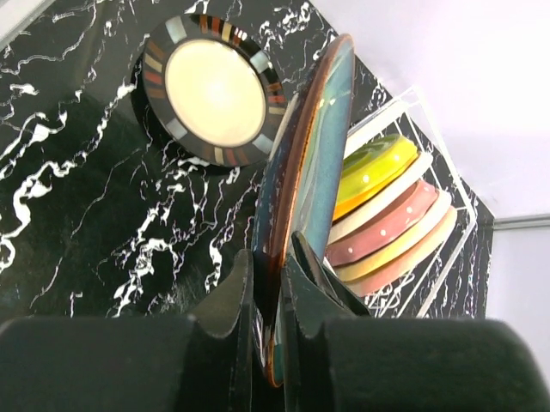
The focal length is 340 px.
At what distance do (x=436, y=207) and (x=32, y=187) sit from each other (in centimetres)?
46.5

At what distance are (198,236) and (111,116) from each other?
0.18 meters

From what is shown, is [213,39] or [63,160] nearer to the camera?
[63,160]

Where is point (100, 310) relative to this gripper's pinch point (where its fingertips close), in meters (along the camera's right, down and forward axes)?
(-0.192, 0.093, 0.218)

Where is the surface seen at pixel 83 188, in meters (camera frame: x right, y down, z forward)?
(-0.216, -0.023, 0.373)

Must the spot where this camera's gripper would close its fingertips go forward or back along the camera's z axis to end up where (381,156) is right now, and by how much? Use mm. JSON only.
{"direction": "forward", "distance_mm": 259}

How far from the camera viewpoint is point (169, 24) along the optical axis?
1.426 ft

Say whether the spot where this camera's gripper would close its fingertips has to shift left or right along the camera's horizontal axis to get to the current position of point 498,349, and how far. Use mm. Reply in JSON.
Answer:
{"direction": "right", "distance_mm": 23}

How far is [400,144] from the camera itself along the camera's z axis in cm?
42.5

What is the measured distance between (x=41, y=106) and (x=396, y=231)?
0.43 m

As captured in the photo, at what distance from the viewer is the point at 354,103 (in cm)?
68.5

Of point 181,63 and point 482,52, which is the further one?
point 482,52

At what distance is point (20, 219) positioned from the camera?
0.34m

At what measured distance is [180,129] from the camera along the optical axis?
428 mm

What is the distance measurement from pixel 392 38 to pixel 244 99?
0.36 meters

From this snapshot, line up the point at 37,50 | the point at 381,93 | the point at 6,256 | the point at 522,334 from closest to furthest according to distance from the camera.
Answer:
the point at 522,334 < the point at 6,256 < the point at 37,50 < the point at 381,93

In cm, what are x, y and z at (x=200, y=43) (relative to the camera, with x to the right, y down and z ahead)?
(-10.7, -23.5, 47.1)

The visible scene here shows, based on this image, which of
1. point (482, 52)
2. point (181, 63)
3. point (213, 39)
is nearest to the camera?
point (181, 63)

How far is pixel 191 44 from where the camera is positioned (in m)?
0.46

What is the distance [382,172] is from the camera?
0.40 metres

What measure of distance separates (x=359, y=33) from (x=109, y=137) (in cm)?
53.2

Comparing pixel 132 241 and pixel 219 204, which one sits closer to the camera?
pixel 132 241

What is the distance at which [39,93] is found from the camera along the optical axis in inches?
14.19

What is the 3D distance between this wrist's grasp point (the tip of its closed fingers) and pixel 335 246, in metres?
0.31

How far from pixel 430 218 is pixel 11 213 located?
1.518ft

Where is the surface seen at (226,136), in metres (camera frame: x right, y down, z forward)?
(-0.071, -0.103, 0.476)

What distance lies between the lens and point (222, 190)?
477 mm
